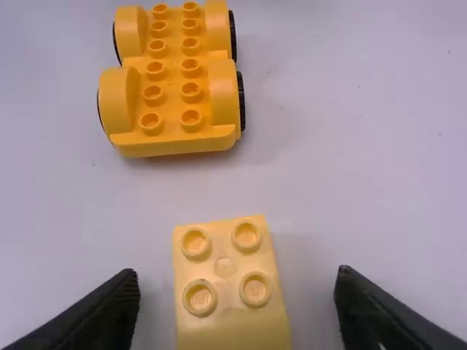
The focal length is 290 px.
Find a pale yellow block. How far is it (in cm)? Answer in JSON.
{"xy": [227, 313], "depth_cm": 8.2}
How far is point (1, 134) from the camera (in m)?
0.146
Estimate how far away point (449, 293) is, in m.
0.103
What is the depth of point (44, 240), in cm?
11.7
